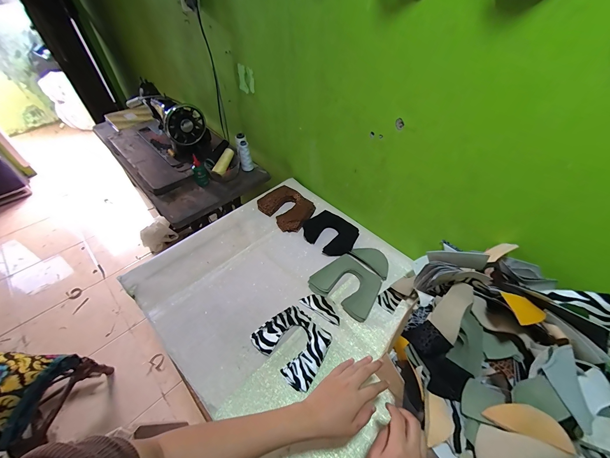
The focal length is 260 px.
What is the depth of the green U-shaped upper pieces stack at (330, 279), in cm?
67.4
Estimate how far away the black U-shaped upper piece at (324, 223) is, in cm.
79.5
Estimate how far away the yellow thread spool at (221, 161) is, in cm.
96.0
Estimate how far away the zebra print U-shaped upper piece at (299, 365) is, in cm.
58.4
